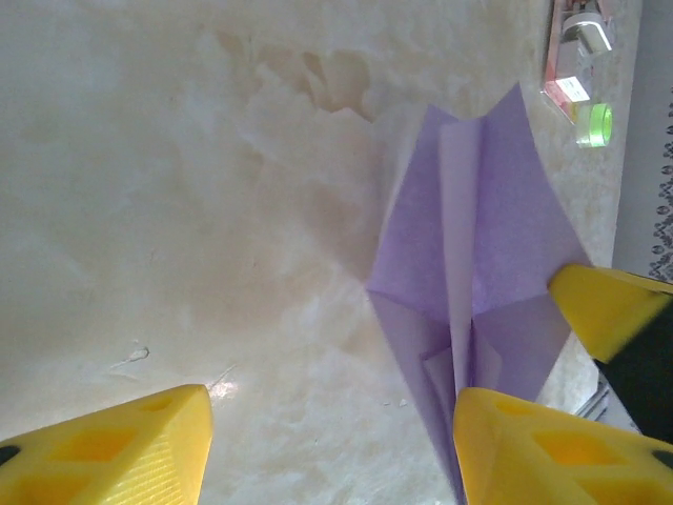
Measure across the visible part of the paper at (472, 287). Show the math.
Real size ≈ 9.6 cm
Edges: (380, 324), (580, 244)
Apparent size = √((580 − 380)² + (324 − 244)²) = 215 px
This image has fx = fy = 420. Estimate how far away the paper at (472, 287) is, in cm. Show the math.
Distance from the camera = focal length × real size / apparent size = 420 × 9.6 / 215 = 18.8 cm
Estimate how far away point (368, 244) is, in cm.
19.4
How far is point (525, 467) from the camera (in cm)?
6.2
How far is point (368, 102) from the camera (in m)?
0.185
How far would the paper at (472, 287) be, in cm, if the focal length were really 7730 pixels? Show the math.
Distance from the camera = focal length × real size / apparent size = 7730 × 9.6 / 215 = 345.2 cm
